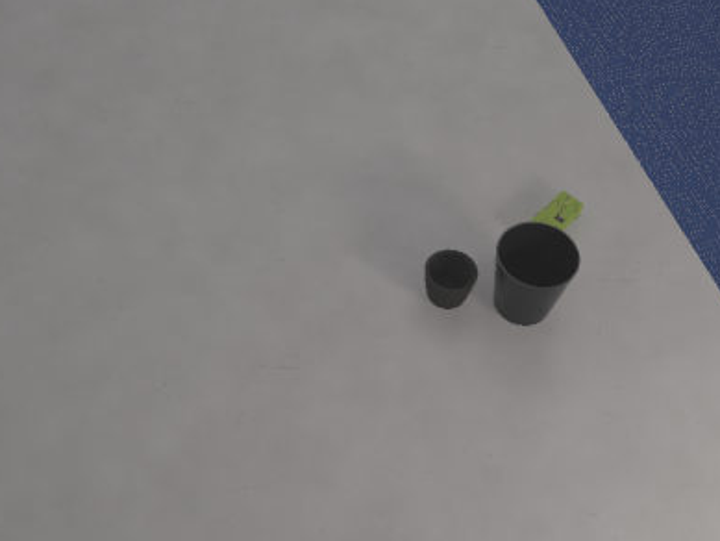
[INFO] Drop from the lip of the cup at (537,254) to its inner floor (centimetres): 7.2 cm
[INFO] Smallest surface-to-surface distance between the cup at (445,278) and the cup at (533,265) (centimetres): 1.6 cm
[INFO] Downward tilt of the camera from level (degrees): 53 degrees
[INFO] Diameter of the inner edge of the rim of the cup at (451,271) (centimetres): 4.4 cm
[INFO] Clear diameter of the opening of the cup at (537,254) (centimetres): 7.7 cm
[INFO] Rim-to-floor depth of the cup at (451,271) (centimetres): 3.5 cm
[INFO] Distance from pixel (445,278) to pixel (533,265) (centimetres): 9.2 cm
